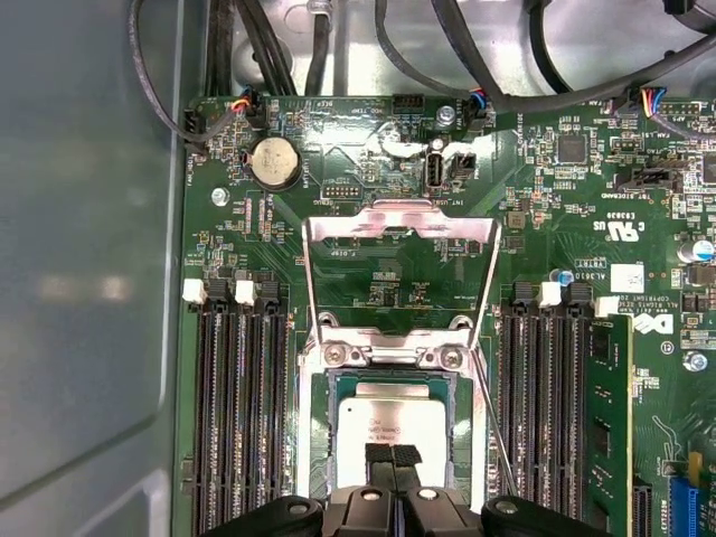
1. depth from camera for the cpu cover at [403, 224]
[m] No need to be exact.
0.14
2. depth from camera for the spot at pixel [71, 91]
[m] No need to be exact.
0.12
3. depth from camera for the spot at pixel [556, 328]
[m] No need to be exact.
0.17
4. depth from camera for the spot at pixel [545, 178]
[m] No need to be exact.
0.18
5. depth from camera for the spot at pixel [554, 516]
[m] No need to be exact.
0.09
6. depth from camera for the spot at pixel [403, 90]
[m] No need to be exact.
0.20
